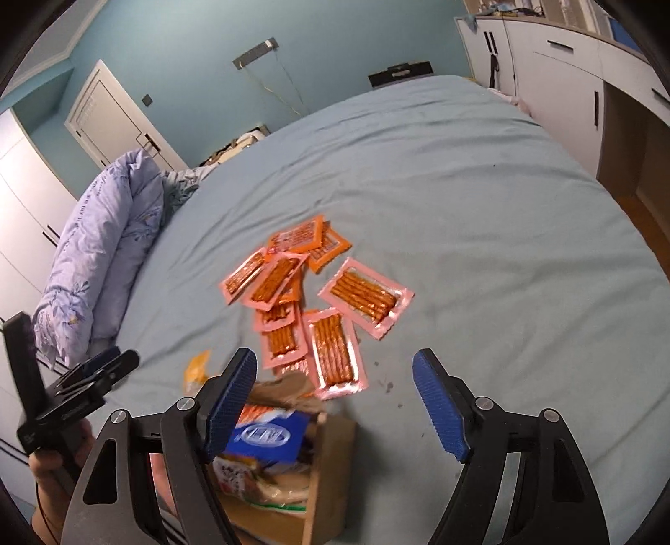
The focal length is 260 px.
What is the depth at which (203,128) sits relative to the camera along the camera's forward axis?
164.9 cm

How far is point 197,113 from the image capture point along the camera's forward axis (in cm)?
155.1

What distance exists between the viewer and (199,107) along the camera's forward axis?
1516 millimetres

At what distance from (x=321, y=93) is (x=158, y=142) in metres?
1.50

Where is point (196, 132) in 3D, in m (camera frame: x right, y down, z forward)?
(-1.137, -1.260, 1.676)

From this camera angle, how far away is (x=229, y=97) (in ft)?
4.83

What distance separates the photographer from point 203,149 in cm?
178.5

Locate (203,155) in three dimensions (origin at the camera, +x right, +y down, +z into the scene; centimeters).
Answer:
(-110.7, -110.3, 182.3)

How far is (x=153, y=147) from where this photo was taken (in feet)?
5.67

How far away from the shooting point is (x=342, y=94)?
56.63 inches

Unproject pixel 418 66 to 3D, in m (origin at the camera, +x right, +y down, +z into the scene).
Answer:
(0.540, -1.433, 1.214)

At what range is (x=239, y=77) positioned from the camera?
4.430 feet

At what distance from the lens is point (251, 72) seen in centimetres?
132.8
